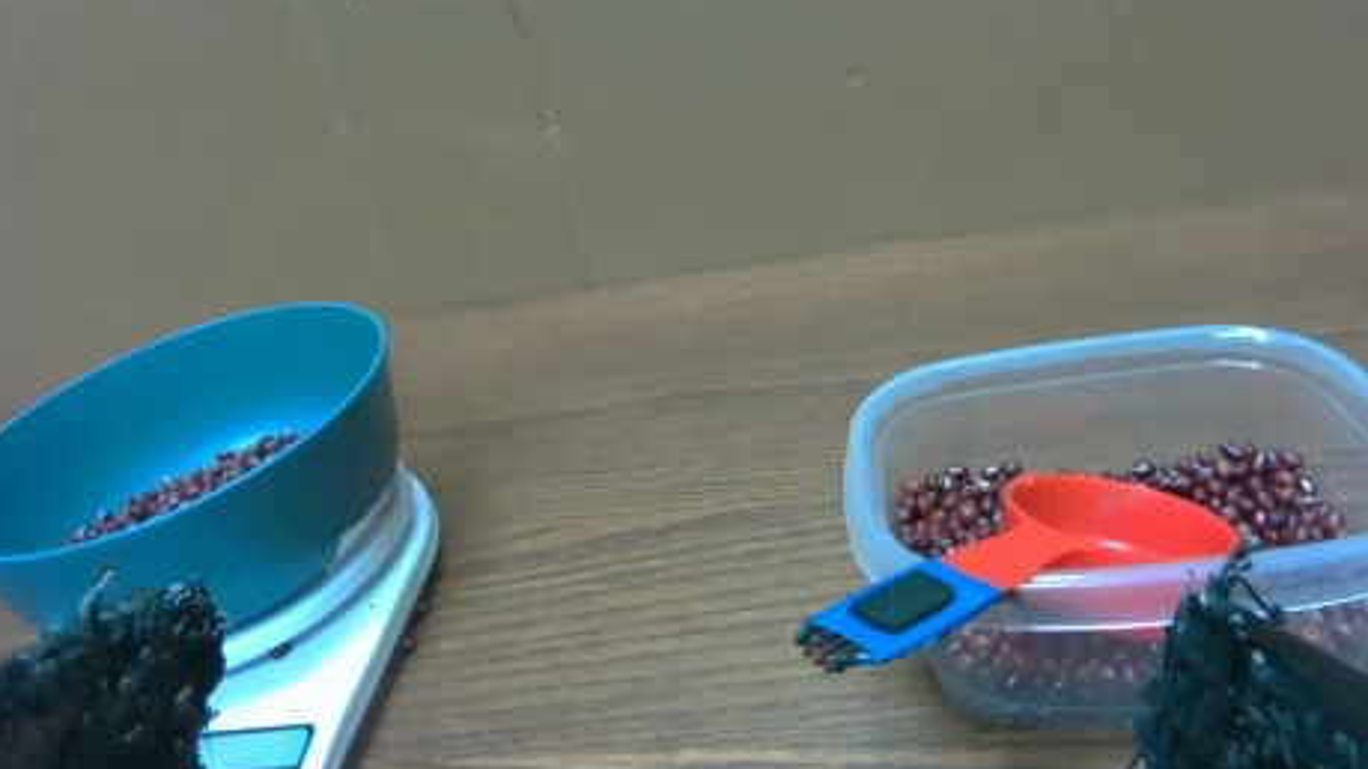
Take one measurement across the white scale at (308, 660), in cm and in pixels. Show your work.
True size ≈ 5.2 cm
Edges: (252, 625), (383, 682)
Apparent size = √((383 - 252)² + (682 - 625)²) = 143 px
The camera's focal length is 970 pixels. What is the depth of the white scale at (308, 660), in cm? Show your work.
Distance from the camera = focal length · true size / apparent size = 970 · 5.2 / 143 = 35.3 cm
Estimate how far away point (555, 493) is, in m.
0.45
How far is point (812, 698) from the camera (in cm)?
31.5
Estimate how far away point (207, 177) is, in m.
0.66
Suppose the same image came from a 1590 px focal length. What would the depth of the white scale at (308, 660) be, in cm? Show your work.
Distance from the camera = focal length · true size / apparent size = 1590 · 5.2 / 143 = 57.8 cm
